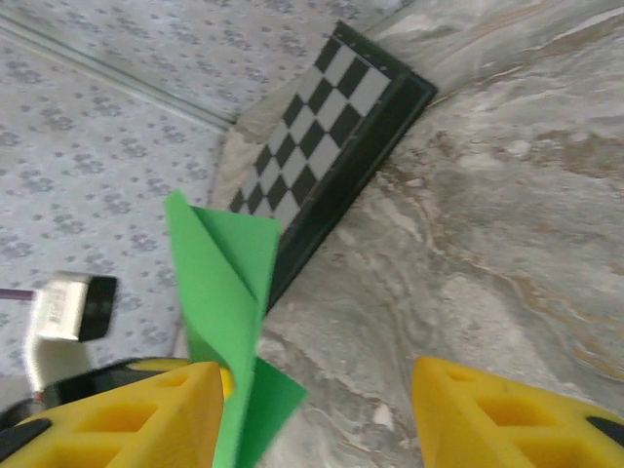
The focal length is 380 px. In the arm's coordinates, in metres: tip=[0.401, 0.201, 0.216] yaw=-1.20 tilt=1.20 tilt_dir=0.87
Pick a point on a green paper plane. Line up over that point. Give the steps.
Green paper plane: pixel (224, 251)
Going straight down, the gripper lands at: (608, 412)
Offset right in the image ~ -0.137 m
Offset up in the image ~ 0.102 m
Image right, in the arm's axes = (cos(yaw), sin(yaw)) = (cos(-1.20), sin(-1.20)) = (0.362, -0.932)
Image up, in the arm's axes = (-sin(yaw), cos(yaw)) = (0.932, 0.362)
Move = offset right * image right + offset up * image up = -0.137 * (0.362, -0.932) + 0.102 * (0.932, 0.362) = (0.045, 0.165) m
Goal = tip + move = (0.401, 0.201) + (0.045, 0.165) = (0.446, 0.366) m
Distance to move = sqrt(0.045**2 + 0.165**2) = 0.171 m
Lined up before the move (within 0.02 m)? 0.171 >= 0.02, so no
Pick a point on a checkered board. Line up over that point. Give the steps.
Checkered board: pixel (358, 97)
Going straight down, the gripper lands at: (608, 412)
Offset right in the image ~ -0.102 m
Offset up in the image ~ 0.295 m
Image right, in the arm's axes = (cos(yaw), sin(yaw)) = (cos(-1.20), sin(-1.20)) = (0.362, -0.932)
Image up, in the arm's axes = (-sin(yaw), cos(yaw)) = (0.932, 0.362)
Move = offset right * image right + offset up * image up = -0.102 * (0.362, -0.932) + 0.295 * (0.932, 0.362) = (0.238, 0.202) m
Goal = tip + move = (0.401, 0.201) + (0.238, 0.202) = (0.639, 0.403) m
Distance to move = sqrt(0.238**2 + 0.202**2) = 0.312 m
Lined up before the move (within 0.02 m)? 0.312 >= 0.02, so no
